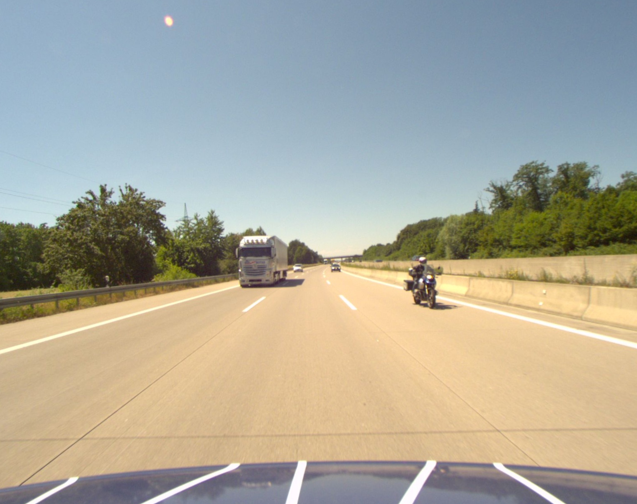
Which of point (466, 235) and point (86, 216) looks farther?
point (466, 235)

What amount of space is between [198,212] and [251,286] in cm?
2464

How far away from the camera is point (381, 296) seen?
1841 centimetres

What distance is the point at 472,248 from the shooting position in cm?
7615

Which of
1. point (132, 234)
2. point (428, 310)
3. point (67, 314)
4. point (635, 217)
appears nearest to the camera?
point (428, 310)

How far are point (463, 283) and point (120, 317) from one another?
45.9 feet

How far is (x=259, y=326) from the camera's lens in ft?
33.9

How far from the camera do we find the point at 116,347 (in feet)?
25.8

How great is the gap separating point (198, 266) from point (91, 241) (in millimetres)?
18292

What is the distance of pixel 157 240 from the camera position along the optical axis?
3266cm

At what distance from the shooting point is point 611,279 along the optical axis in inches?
467

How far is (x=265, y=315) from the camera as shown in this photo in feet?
41.3

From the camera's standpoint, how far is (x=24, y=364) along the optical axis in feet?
21.6

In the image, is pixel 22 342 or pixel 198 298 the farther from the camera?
pixel 198 298

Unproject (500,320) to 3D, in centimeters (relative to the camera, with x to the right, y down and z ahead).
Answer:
(493, 190, 1061)

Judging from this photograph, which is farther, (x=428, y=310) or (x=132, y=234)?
(x=132, y=234)

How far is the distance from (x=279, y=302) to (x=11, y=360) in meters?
10.8

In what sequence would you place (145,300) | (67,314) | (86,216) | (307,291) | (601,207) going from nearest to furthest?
1. (67,314)
2. (145,300)
3. (307,291)
4. (86,216)
5. (601,207)

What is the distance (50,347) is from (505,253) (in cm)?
6479

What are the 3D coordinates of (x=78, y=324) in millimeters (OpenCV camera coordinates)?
(-7400, 2241, 11249)

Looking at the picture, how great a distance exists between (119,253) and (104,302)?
37.8 ft

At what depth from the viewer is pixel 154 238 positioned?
3265cm

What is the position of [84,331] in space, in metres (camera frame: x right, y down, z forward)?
(-6.39, 2.17, 9.98)
